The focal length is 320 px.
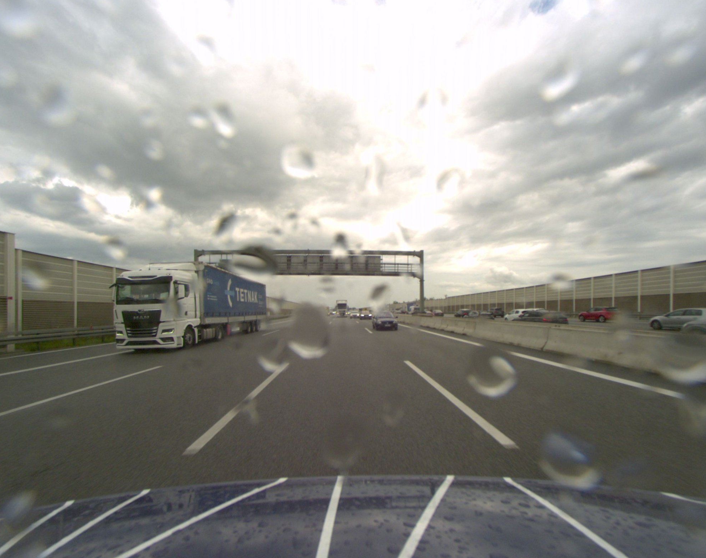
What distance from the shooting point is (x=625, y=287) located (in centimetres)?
4231

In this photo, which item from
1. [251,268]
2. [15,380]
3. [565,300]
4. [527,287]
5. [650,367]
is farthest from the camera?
[527,287]

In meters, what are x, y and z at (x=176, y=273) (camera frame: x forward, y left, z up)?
(13.46, 7.46, 0.20)

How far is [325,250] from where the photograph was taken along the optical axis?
38225 millimetres

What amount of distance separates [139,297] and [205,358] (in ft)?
16.9

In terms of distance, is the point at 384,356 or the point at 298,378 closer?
the point at 298,378

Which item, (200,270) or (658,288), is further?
(658,288)

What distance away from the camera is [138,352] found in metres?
13.8

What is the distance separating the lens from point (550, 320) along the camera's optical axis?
20.8m

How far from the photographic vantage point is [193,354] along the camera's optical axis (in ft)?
42.5

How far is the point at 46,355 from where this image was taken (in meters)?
13.4

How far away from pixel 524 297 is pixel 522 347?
63.4m

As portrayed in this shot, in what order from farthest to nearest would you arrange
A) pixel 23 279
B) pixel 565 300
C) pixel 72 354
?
1. pixel 565 300
2. pixel 23 279
3. pixel 72 354

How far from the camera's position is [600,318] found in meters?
32.7

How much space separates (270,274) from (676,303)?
143ft

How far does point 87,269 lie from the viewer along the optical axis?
2429 cm

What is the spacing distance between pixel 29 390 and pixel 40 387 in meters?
0.26

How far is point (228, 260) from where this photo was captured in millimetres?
37865

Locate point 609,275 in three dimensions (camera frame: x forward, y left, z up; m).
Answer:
(45.15, -34.28, 0.27)

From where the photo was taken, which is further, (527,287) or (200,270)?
(527,287)

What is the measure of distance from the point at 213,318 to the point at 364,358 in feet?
31.1

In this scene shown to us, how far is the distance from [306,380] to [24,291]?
2244cm

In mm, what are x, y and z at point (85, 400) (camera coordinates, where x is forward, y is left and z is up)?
(6034, 5337, -2410)
